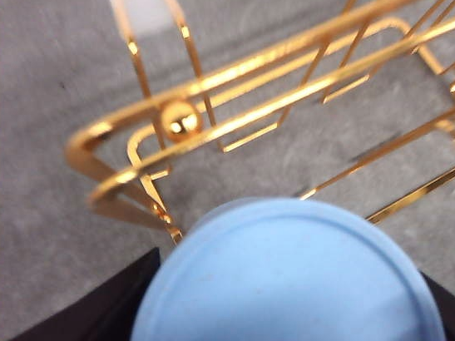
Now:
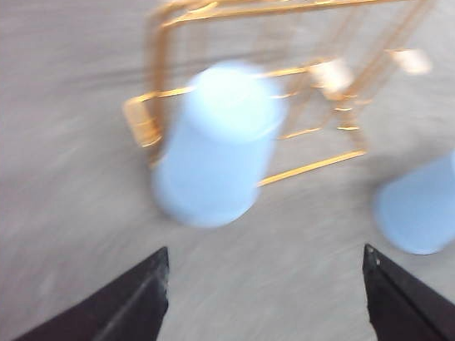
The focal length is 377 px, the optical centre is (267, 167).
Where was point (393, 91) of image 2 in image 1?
out of view
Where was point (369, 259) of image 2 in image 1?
on the gripper
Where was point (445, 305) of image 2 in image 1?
on the gripper
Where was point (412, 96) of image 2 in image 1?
out of view
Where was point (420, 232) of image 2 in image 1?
out of view
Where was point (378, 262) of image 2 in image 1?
on the gripper
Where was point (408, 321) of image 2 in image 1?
on the gripper
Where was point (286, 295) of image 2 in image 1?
out of view
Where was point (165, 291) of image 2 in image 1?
on the gripper
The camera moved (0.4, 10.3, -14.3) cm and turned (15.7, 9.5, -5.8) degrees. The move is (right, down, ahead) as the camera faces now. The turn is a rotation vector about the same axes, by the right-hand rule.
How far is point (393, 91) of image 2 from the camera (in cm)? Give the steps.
Same point in image 1: out of view, so can't triangulate
Depth ≈ 50.4 cm
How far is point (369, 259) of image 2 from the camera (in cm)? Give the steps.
Same point in image 1: it moves with the camera, so can't triangulate
Depth ≈ 11.8 cm
